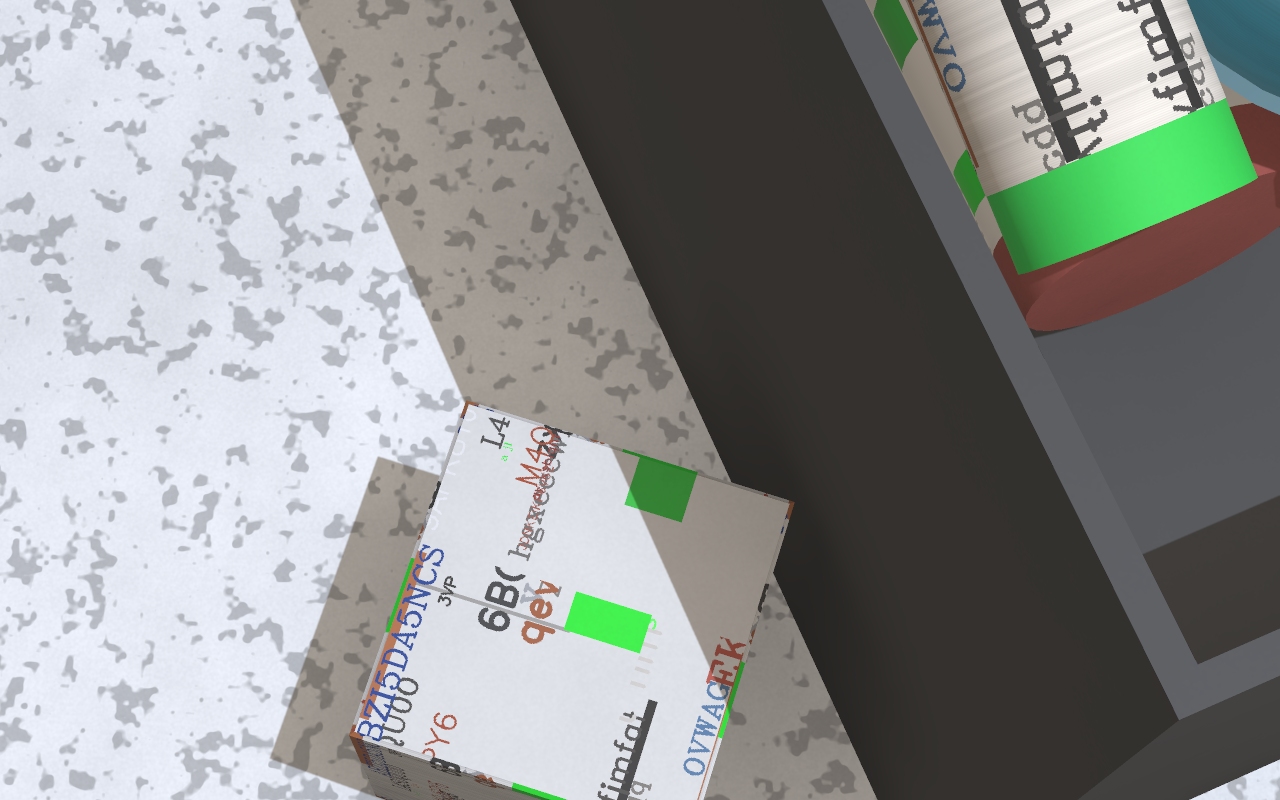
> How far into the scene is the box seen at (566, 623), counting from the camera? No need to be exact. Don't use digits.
Forty-seven centimetres.
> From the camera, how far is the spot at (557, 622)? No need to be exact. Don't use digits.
Forty-seven centimetres.
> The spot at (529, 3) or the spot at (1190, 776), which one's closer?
The spot at (1190, 776).
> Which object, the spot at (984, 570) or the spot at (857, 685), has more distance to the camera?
The spot at (857, 685).
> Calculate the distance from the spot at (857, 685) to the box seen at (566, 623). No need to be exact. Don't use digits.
Seven centimetres.
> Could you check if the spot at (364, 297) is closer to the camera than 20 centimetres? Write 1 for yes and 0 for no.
0
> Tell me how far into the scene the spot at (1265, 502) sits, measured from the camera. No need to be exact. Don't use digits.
Fifty-five centimetres.
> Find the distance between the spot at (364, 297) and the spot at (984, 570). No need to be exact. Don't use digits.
Twenty-two centimetres.
